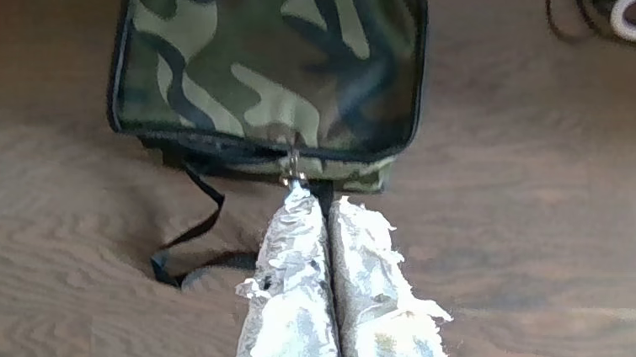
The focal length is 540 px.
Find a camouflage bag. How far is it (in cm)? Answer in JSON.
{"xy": [268, 62], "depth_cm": 53.3}
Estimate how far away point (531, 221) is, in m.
0.660
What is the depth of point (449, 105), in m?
0.695
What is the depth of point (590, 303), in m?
0.638
